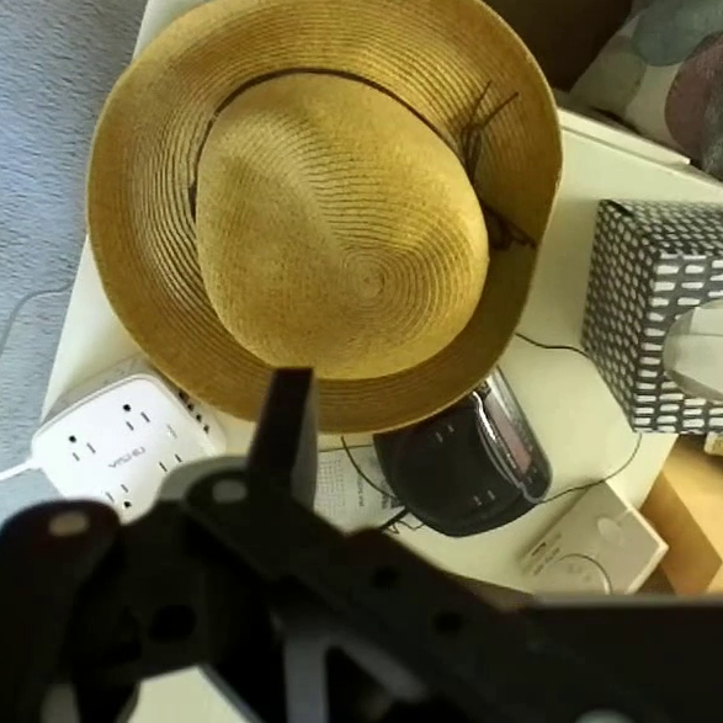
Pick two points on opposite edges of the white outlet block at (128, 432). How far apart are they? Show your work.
Physical span ≈ 11.8 cm
Edge pixels: (55, 488), (183, 392)
Span in pixels = √((183 − 55)² + (488 − 392)²) = 160 px
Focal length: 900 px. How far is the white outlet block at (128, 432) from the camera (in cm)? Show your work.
Distance from the camera = focal length × physical span ÷ span in pixels = 900 × 11.8 ÷ 160 = 66.4 cm
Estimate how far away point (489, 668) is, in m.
0.077
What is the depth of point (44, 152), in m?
1.286
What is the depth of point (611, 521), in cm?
69.5
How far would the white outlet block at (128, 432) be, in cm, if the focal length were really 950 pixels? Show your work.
Distance from the camera = focal length × physical span ÷ span in pixels = 950 × 11.8 ÷ 160 = 70.1 cm
